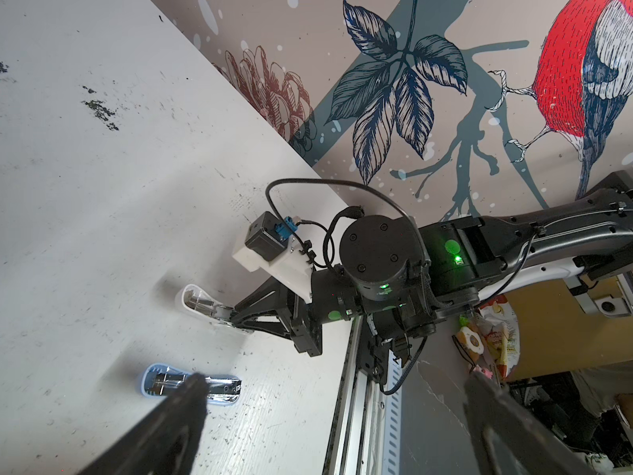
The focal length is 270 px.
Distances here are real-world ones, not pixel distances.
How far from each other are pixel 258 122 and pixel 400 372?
0.568 meters

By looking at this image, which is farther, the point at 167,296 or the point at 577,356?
the point at 577,356

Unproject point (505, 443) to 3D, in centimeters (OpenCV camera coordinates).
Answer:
(5.3, 5.3, 7.2)

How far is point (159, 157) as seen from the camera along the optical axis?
0.399 meters

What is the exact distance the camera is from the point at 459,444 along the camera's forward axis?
53.4 cm

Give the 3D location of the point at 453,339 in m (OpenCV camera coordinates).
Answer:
(0.378, 0.260, 0.710)

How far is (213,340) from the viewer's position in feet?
1.098

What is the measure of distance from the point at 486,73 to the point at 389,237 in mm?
457

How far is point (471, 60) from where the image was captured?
0.465 meters

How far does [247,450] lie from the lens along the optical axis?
1.005ft

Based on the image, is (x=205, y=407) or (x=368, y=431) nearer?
(x=205, y=407)

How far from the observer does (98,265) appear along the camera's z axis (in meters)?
0.297

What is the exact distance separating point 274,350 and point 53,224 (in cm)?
27.5

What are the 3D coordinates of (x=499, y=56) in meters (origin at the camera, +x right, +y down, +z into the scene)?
(0.328, -0.303, 0.447)

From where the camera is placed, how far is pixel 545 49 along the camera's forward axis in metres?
0.424

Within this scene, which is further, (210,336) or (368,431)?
(368,431)

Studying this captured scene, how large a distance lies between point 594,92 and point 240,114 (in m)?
0.668

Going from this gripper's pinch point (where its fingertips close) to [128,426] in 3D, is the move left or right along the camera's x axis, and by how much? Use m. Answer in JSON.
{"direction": "left", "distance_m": 0.174}

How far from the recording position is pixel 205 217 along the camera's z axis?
40.3cm

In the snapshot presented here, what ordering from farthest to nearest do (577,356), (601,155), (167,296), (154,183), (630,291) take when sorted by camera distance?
(577,356), (601,155), (630,291), (154,183), (167,296)

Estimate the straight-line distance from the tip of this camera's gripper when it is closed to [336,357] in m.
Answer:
0.371

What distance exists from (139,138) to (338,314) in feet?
1.175

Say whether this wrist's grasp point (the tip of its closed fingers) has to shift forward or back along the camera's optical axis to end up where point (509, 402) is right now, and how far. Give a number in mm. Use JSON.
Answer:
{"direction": "back", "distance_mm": 22}

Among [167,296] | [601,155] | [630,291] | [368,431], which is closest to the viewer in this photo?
[167,296]

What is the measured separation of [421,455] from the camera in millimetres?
456

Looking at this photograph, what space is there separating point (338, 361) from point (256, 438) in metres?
0.164

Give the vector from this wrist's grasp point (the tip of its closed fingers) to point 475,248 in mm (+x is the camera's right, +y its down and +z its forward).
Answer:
(167, -38, 183)
